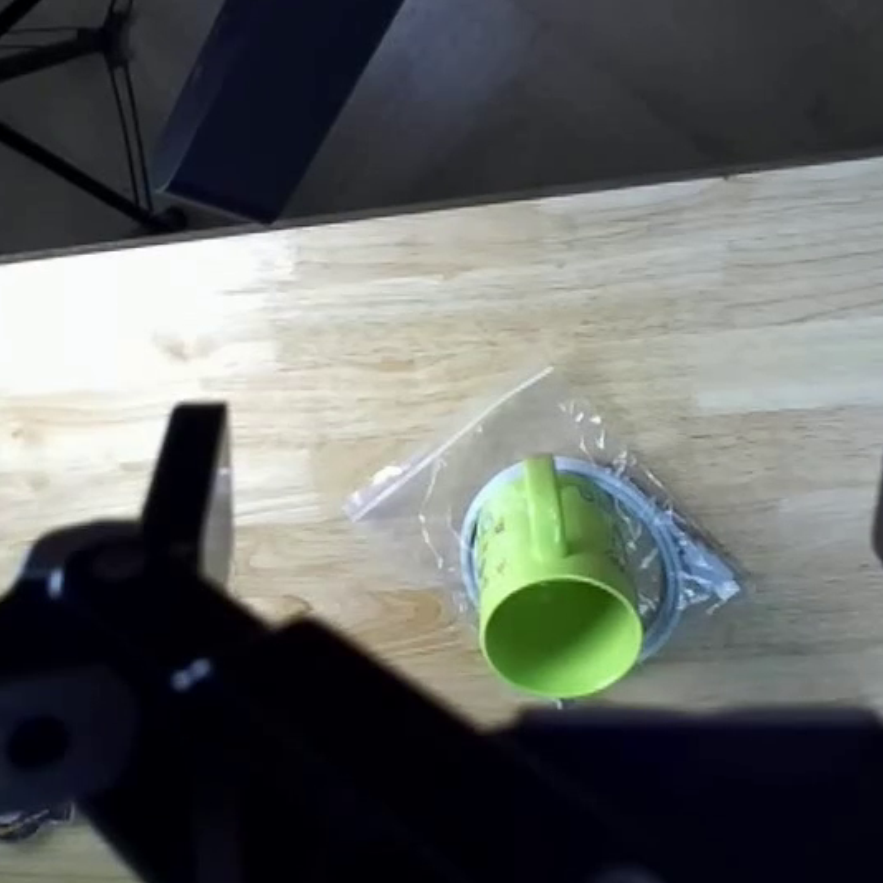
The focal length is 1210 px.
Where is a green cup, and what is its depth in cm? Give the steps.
Pixel: (561, 632)
Opposite edges: (517, 466), (577, 696)
Apparent size = sqrt((577 - 517)**2 + (696 - 466)**2) = 238 px
True size ~ 13.1 cm
Distance = focal length * true size / apparent size = 1210 * 13.1 / 238 = 66.6 cm
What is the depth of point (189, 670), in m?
0.094
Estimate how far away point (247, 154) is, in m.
0.769
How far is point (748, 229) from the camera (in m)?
0.659
